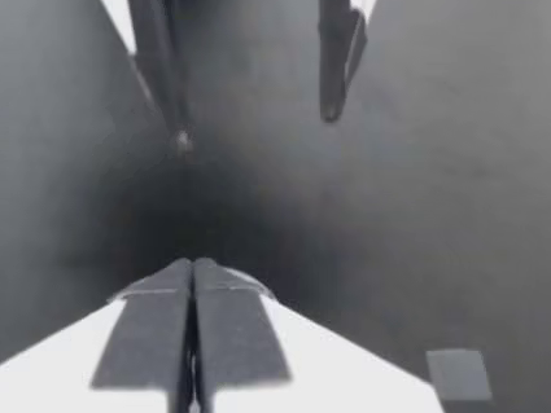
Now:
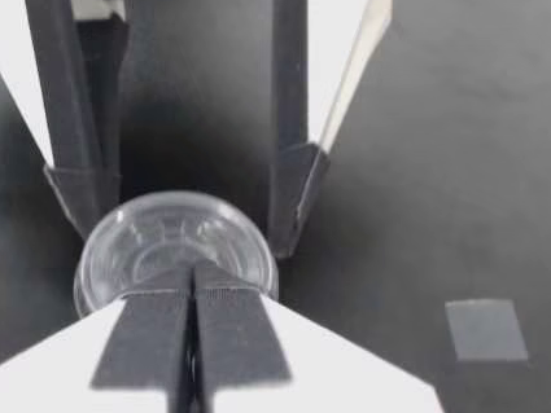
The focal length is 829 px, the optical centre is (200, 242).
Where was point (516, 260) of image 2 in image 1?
[487, 317]
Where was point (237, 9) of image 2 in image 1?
[260, 97]
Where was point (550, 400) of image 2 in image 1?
out of view
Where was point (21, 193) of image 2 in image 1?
[85, 258]
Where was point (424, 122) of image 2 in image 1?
[415, 198]
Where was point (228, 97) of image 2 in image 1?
[253, 176]
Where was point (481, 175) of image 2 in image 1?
[461, 244]
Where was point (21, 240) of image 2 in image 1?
[86, 297]
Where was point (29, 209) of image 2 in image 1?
[92, 271]
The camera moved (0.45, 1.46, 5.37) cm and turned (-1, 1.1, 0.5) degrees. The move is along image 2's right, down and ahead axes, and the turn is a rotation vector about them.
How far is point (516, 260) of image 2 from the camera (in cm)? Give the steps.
Same point in image 1: (487, 317)
Lens distortion: small
With the camera's turn undone = (487, 317) rotated by (1, -1.1, -0.5) degrees = (469, 300)
Shift in x = 469 − 516 = -47 px
Pixels from centre = 469 − 200 = 269 px
Depth = (focal length × move right − pixels from centre × move ahead) / shift = (829 × 0.45 − 269 × 5.37) / (-47) = (373.05 − 1444.53) / (-47) = -1071.48 / (-47) = 22.8 cm
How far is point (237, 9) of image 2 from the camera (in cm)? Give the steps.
Same point in image 1: (260, 97)
Lens distortion: small
With the camera's turn undone = (260, 97) rotated by (1, -1.1, -0.5) degrees = (243, 82)
Shift in y = 82 − 9 = 73 px
Pixels from centre = 82 − 242 = -160 px
Depth = (focal length × move down − pixels from centre × move ahead) / shift = (829 × 1.46 − (-160) × 5.37) / 73 = (1210.34 − (-859.2)) / 73 = 2069.54 / 73 = 28.3 cm
